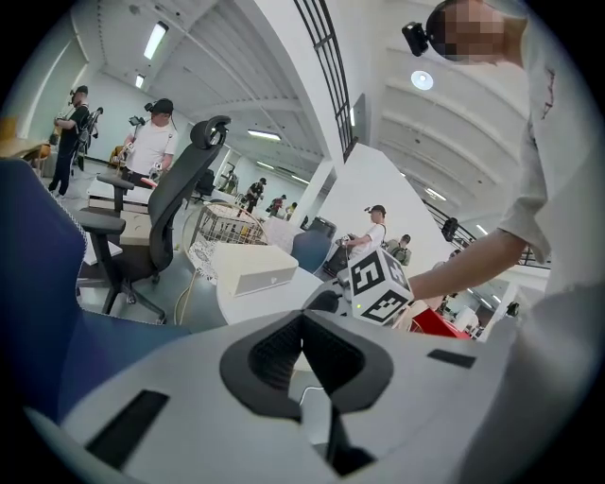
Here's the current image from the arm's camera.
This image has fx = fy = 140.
Less than 3 m between the lens and the point at column 328, row 238? Write 1 for yes and 0 for no. Answer: 1
Find the distance between the point at column 295, row 146 and the point at column 288, row 282. Answer in meters. Leave out the unit. Answer: 4.38
Who's closer to the camera, the point at column 403, row 259 or the point at column 295, row 146? Answer: point at column 403, row 259
Which is further off, the point at column 288, row 282 or the point at column 244, row 169? Answer: point at column 244, row 169
